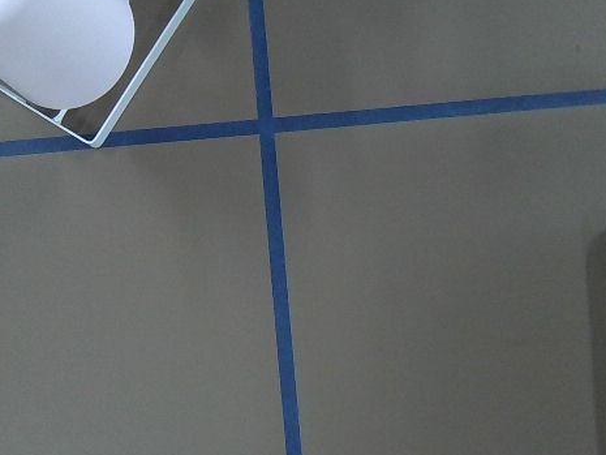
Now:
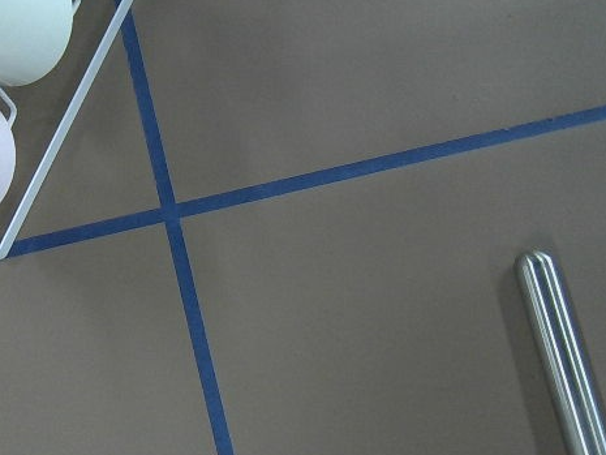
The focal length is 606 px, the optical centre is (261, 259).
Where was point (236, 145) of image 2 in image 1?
[342, 66]
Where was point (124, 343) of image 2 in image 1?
[204, 248]
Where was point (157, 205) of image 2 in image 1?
[254, 116]
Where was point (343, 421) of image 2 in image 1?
[406, 357]
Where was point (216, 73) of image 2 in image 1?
out of view
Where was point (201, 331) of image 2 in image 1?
[280, 248]
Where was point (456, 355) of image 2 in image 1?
[532, 311]
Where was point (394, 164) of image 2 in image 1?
[502, 108]
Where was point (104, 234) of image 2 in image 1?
[199, 138]
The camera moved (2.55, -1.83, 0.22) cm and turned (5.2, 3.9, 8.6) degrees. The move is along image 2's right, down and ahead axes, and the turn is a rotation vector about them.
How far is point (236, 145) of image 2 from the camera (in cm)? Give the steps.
Same point in image 1: (342, 66)
Lens distortion: small
Without the rotation = (342, 66) rotated by (-5.2, -3.9, -8.6) degrees = (274, 119)
Disparity in x = 274 - 236 = 38 px
Pixels from centre = 274 - 261 = 13 px
Depth = (focal length · move right - pixels from centre · move ahead) / disparity = (606 · 2.55 - 13 · 0.22) / 38 = (1545.3 - 2.86) / 38 = 1542.44 / 38 = 40.6 cm
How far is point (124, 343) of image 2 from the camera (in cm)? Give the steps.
Same point in image 1: (204, 248)
Lens distortion: small
Without the rotation = (204, 248) rotated by (-5.2, -3.9, -8.6) degrees = (165, 315)
Disparity in x = 165 - 124 = 41 px
Pixels from centre = 165 - 261 = -96 px
Depth = (focal length · move right - pixels from centre · move ahead) / disparity = (606 · 2.55 - (-96) · 0.22) / 41 = (1545.3 - (-21.12)) / 41 = 1566.42 / 41 = 38.2 cm
